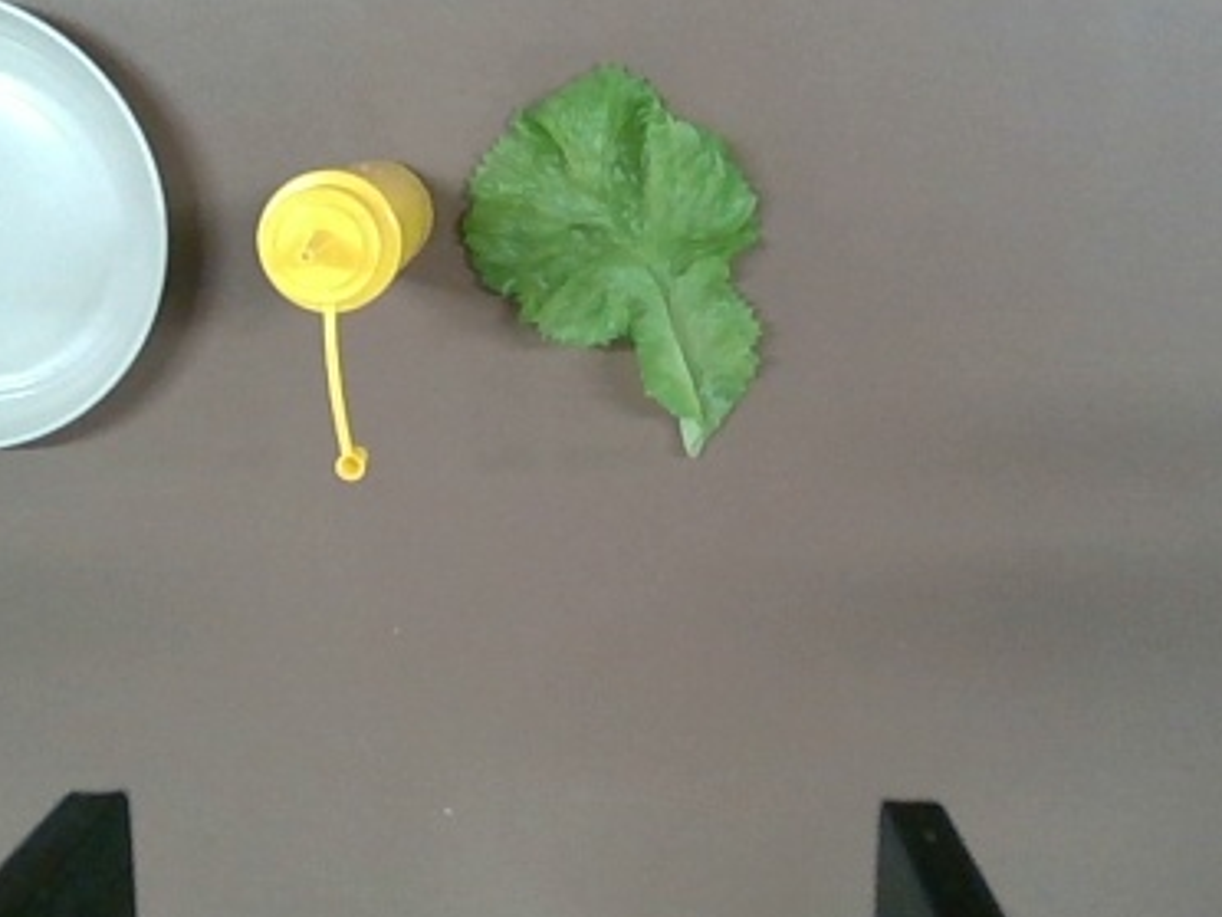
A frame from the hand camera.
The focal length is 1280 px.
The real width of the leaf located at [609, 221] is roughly 141mm.
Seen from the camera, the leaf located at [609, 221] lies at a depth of 548mm.
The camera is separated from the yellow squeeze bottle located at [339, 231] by 412mm.
